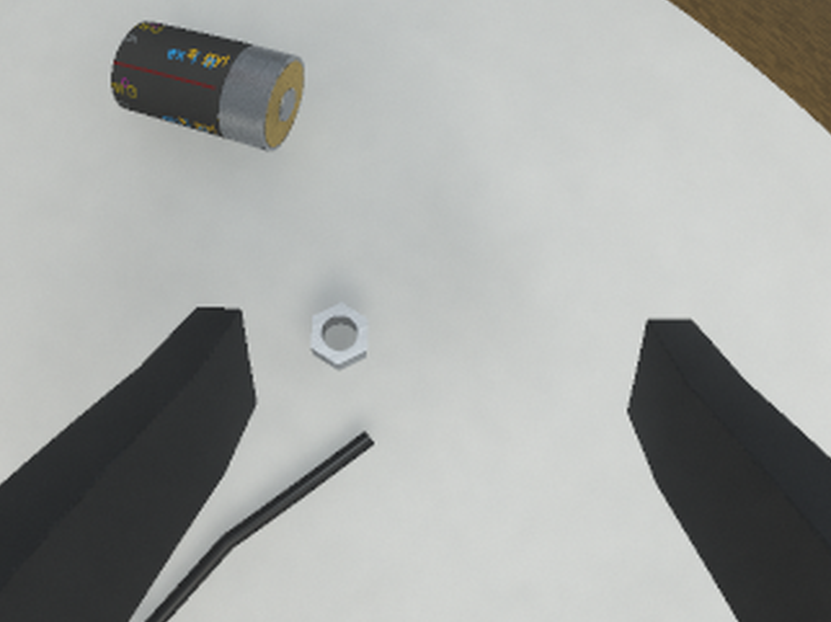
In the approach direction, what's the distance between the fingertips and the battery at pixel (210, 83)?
7.7 centimetres.
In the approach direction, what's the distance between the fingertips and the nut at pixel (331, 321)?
5.1 centimetres.
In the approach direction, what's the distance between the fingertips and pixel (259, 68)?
8.0 centimetres.
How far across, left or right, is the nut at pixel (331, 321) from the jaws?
Left 3.3 centimetres.
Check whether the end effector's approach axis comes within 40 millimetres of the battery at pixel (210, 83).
No.
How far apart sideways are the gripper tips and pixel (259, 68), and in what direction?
Left 5.7 centimetres.
